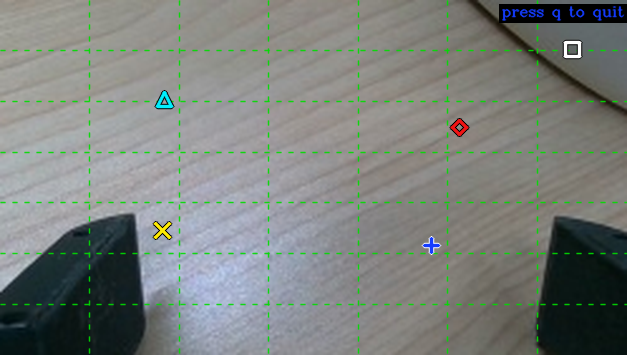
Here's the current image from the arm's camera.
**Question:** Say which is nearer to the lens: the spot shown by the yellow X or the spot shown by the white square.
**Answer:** the spot shown by the yellow X

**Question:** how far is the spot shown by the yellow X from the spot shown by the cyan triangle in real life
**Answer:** 35 millimetres

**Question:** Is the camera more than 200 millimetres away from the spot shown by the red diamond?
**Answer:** no

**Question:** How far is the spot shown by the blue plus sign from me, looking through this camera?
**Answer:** 113 millimetres

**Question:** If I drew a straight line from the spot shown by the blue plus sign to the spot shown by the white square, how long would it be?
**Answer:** 60 millimetres

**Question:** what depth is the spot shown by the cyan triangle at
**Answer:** 130 millimetres

